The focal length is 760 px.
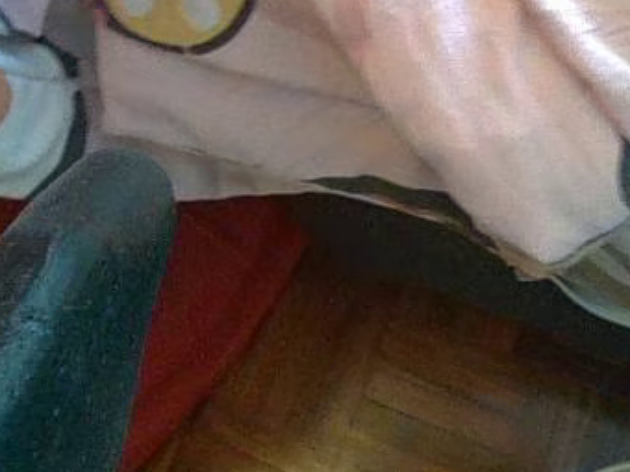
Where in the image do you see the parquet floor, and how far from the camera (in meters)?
(378, 456), 0.601 meters

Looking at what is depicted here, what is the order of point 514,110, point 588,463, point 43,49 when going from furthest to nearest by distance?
point 588,463 > point 43,49 > point 514,110

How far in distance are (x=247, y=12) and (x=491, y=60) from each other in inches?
3.27

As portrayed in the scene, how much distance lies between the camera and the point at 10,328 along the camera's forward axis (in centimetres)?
6.4

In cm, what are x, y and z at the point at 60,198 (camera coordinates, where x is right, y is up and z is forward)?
(-2.8, 0.4, 8.3)

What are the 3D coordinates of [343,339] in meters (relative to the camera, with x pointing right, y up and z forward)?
(0.023, -0.085, 0.632)

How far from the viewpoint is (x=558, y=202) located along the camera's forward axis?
0.693ft

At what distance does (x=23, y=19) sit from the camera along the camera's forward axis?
268 mm

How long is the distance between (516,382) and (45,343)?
57.2cm

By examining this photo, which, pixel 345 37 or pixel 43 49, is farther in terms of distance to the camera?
pixel 43 49

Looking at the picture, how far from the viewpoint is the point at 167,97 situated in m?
0.268

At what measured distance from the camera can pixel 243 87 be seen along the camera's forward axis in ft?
0.836

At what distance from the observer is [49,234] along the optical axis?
0.246 feet

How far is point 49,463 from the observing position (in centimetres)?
6.5

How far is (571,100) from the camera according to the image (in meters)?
0.199

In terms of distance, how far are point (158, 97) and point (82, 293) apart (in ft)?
0.689

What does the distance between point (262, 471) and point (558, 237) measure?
17.93 inches

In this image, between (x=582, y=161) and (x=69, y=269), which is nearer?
(x=69, y=269)
